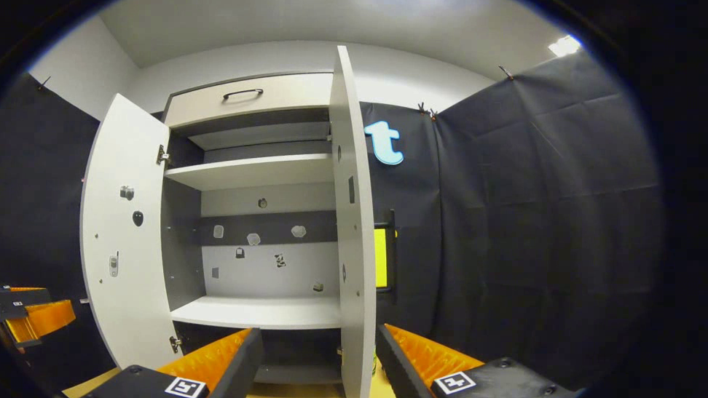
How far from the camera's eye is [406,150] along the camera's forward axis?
3.521 feet

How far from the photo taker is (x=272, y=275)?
2.443 feet

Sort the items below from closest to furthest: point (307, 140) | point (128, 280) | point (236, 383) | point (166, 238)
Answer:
point (236, 383)
point (128, 280)
point (166, 238)
point (307, 140)

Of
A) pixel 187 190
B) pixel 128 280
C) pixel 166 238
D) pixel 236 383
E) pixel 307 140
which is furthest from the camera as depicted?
pixel 307 140

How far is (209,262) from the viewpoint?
699mm

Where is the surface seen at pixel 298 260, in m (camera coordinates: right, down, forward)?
(-0.193, 0.243, 0.774)

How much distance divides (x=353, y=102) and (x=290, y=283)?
0.701 metres

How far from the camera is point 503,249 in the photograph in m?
0.781

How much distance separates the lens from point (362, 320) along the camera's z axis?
0.835 feet

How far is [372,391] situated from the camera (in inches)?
19.22

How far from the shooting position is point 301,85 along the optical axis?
60.3 cm

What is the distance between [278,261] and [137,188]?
1.784 feet

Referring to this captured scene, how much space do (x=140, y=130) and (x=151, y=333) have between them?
0.606 meters

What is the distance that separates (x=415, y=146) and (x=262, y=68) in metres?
1.057

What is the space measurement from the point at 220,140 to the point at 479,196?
1067 mm

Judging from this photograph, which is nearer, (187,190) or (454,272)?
(187,190)

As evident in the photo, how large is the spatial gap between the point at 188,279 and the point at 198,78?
1.346 m

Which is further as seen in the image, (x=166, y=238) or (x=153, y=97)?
(x=153, y=97)

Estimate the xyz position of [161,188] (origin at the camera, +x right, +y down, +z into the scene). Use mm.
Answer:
(-516, -53, 477)

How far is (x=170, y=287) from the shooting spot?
45.9cm

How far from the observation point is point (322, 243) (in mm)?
802

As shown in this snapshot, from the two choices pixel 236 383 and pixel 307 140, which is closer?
pixel 236 383

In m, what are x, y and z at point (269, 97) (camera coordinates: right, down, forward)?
(-0.222, -0.337, 0.576)
